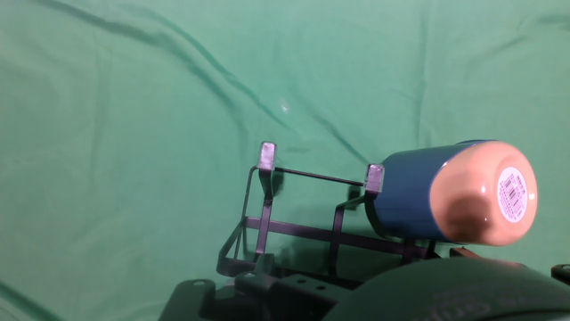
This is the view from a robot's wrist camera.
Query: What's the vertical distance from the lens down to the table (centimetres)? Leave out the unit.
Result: 43
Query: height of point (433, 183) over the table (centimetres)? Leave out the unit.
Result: 12
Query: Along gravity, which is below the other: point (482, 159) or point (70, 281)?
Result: point (70, 281)
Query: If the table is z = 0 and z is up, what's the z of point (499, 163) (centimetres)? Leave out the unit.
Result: 13
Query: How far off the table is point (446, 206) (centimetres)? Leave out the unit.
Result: 12
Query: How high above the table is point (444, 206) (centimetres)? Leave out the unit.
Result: 12
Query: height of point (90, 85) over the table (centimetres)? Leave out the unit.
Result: 0
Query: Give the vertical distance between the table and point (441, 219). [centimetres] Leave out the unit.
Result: 12
